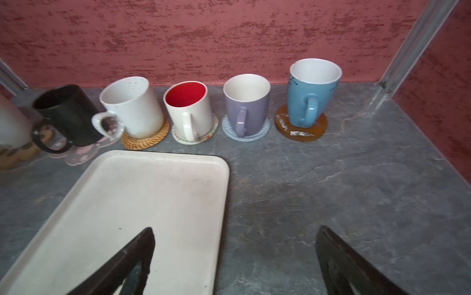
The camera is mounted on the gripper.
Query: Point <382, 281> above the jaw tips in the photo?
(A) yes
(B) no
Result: B
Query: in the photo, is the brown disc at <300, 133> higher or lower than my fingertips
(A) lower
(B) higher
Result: B
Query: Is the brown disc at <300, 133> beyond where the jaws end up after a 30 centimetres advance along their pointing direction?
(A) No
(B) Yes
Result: A
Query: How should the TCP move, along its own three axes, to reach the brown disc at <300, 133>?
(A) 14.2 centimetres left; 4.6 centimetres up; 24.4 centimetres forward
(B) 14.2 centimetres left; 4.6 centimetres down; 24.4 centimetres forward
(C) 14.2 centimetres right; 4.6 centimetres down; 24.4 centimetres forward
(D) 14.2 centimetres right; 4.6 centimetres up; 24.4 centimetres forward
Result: C
